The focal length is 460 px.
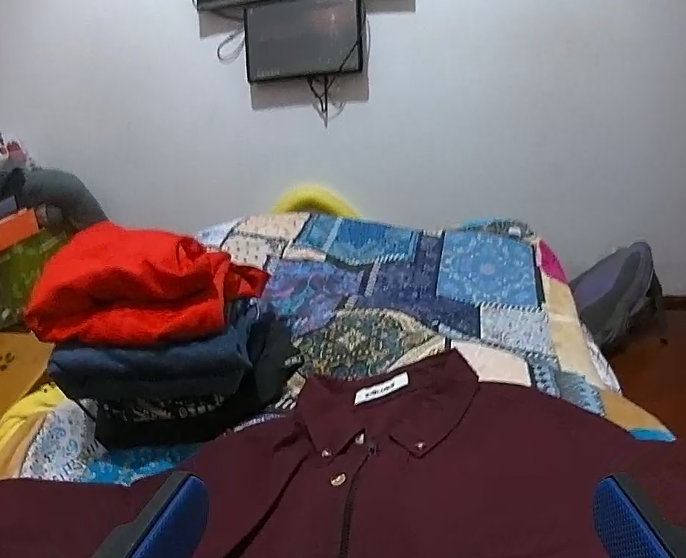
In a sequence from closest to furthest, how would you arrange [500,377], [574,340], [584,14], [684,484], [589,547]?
1. [589,547]
2. [684,484]
3. [500,377]
4. [574,340]
5. [584,14]

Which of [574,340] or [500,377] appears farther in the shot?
[574,340]

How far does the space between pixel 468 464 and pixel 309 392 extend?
0.604 feet

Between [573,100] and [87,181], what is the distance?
1.887 metres

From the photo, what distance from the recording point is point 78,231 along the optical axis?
163.9 centimetres

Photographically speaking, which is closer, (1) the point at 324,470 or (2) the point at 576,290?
(1) the point at 324,470

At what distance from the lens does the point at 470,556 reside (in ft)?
0.763

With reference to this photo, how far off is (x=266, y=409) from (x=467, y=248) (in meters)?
0.539

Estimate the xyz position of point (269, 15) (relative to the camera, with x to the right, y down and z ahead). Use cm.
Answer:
(-26.2, -88.0, 133.3)

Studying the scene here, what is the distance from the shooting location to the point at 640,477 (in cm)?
29.3

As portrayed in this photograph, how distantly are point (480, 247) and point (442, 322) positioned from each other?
28.1 cm

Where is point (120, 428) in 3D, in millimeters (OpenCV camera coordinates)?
(-297, 182, 526)

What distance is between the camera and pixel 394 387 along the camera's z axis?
1.503 feet

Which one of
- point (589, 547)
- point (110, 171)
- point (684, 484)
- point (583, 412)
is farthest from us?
point (110, 171)

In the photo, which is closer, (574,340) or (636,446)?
(636,446)

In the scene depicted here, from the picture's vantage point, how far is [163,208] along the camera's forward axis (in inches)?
67.14

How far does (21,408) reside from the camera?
535 mm

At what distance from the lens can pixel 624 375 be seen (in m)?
1.288

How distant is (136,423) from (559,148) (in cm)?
155.9

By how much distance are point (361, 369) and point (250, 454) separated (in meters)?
0.163

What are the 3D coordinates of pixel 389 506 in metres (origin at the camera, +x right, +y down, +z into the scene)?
(0.030, 0.157, 0.289)

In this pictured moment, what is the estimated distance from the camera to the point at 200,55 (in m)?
1.463

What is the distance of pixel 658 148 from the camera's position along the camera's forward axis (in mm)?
1415
